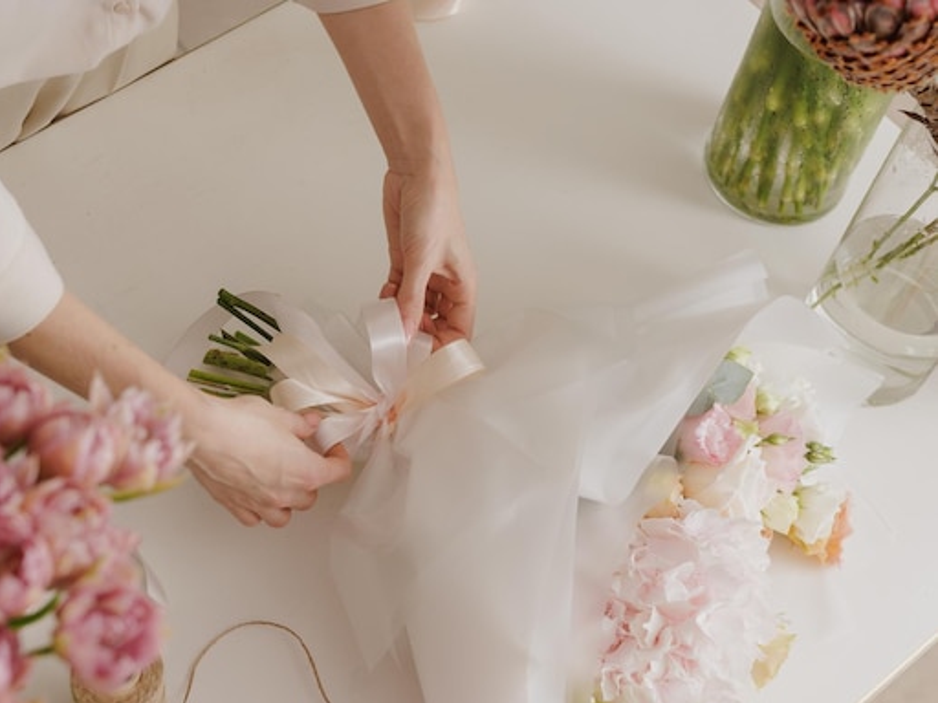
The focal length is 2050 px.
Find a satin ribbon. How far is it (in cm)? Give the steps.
Pixel: (356, 390)
Edges: (273, 387), (482, 365)
Size in pixels = sqrt((482 - 273)^2 + (387 - 365)^2) = 210 px
Physical size ≈ 19.0 cm
Depth = focal length * physical size / size in pixels = 2050 * 19.0 / 210 = 185.5 cm
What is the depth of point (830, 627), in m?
1.85
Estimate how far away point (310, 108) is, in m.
2.15
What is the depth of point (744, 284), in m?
1.86
